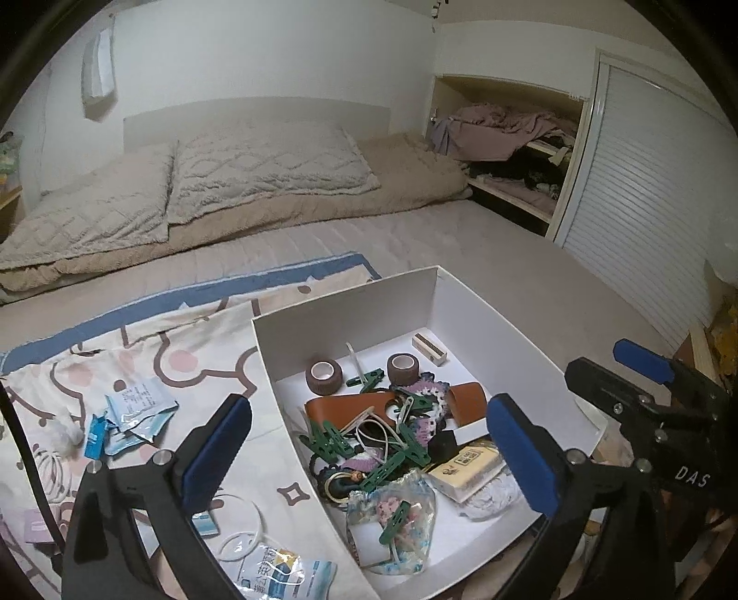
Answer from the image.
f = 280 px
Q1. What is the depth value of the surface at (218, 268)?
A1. 57.9 centimeters

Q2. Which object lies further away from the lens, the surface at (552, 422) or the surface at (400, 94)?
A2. the surface at (400, 94)

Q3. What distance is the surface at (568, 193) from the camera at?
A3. 75.3 centimeters

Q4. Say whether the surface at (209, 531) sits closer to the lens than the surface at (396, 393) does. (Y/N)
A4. Y

